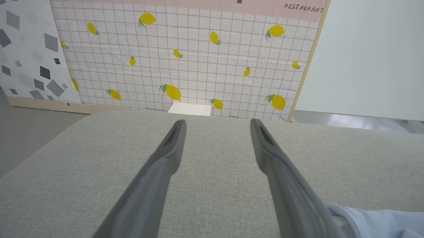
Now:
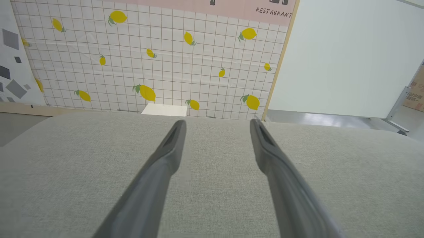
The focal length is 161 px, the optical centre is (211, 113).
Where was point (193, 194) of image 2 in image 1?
[233, 196]
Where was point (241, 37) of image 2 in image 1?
[268, 35]
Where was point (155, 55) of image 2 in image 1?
[181, 55]
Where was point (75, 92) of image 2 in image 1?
[107, 91]
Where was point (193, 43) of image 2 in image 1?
[219, 42]
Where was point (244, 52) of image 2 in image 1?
[271, 50]
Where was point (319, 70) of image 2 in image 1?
[352, 68]
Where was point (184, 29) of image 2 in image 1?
[210, 29]
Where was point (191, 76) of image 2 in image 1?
[216, 76]
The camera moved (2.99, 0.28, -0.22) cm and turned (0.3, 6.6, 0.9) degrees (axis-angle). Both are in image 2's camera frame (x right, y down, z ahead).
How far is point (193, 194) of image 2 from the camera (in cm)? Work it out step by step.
Same point in image 1: (233, 196)
Lens distortion: small
Without the rotation = (233, 196) rotated by (-0.3, -6.6, -0.9) degrees = (216, 196)
Shift in x = 216 - 193 = 23 px
Pixels from centre = 216 - 211 = 5 px
Depth = (focal length · move right - pixels from centre · move ahead) / shift = (161 · 2.99 - 5 · (-0.22)) / 23 = (481.39 - (-1.1)) / 23 = 482.49 / 23 = 21.0 cm
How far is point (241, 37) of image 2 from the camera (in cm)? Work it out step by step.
Same point in image 1: (268, 35)
Lens distortion: small
Without the rotation = (268, 35) rotated by (-0.3, -6.6, -0.9) degrees = (247, 38)
Shift in x = 247 - 241 = 6 px, too small to triangulate
Estimated depth ≈ 77.7 cm
